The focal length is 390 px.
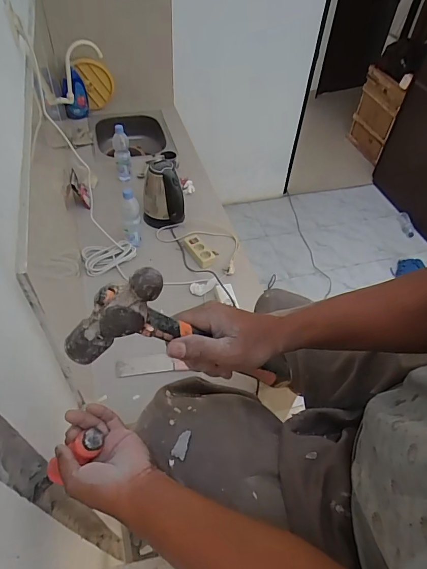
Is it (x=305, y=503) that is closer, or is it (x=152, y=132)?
(x=305, y=503)

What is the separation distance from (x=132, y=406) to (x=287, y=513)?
0.71m

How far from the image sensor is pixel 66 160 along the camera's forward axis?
1.54 metres

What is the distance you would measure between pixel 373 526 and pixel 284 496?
123 millimetres

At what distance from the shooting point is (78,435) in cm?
45.2

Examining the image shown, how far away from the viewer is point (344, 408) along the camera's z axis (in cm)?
51.8

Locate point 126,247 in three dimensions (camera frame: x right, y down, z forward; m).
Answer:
(-0.307, -0.130, 1.372)

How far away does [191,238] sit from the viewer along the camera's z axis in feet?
4.71

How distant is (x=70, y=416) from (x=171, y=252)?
1.03 m

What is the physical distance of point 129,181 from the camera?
1710mm

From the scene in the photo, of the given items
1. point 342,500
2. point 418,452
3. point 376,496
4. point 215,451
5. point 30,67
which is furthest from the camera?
point 30,67

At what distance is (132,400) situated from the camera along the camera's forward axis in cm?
104.7

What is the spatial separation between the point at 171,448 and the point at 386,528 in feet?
0.86

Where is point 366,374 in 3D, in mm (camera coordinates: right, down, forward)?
(207, 121, 524)

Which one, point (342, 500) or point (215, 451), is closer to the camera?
point (342, 500)

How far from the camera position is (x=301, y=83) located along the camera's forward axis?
2340 millimetres

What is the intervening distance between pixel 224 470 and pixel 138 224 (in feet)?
3.41

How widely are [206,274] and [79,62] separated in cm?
121.3

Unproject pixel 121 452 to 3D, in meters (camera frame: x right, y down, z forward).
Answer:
(-0.106, 0.194, 0.445)

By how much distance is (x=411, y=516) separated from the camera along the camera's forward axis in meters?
0.27

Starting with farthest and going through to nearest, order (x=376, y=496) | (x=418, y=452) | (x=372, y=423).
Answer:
(x=372, y=423)
(x=376, y=496)
(x=418, y=452)

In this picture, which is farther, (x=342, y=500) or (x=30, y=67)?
(x=30, y=67)

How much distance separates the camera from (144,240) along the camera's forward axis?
1443 mm
